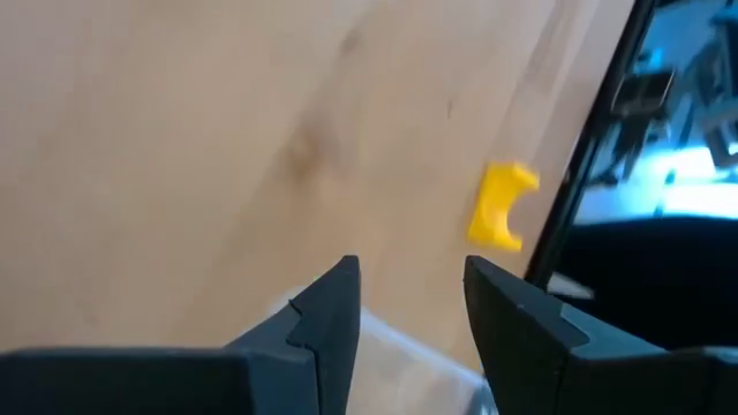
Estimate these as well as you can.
Measure how far the yellow arch block is from the gripper's fingertips. I need it in inches. Reply in plain English.

The distance from the fingertips to the yellow arch block is 8 inches.

